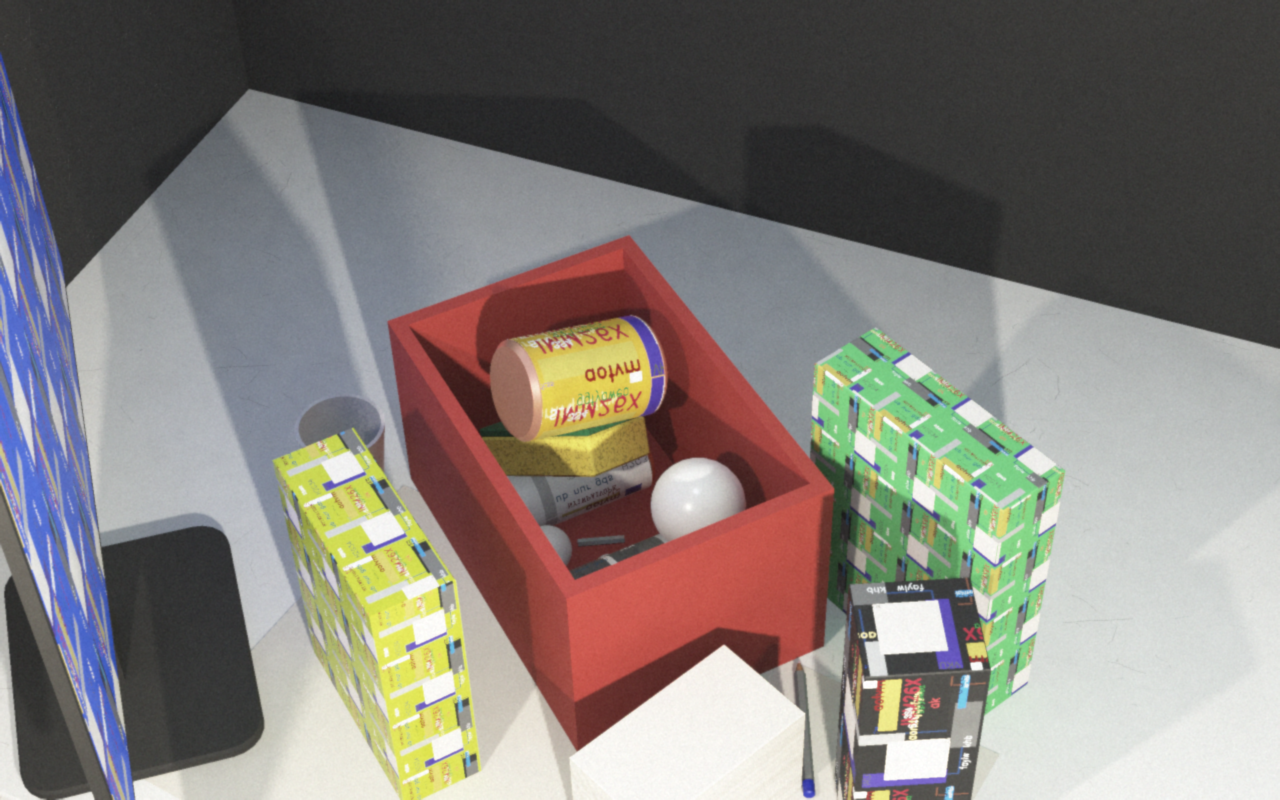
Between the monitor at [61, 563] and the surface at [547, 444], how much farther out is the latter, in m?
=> 0.38
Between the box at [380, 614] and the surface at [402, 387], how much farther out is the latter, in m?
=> 0.27
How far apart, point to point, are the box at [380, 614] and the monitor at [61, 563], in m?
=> 0.21
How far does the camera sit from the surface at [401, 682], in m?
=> 1.33
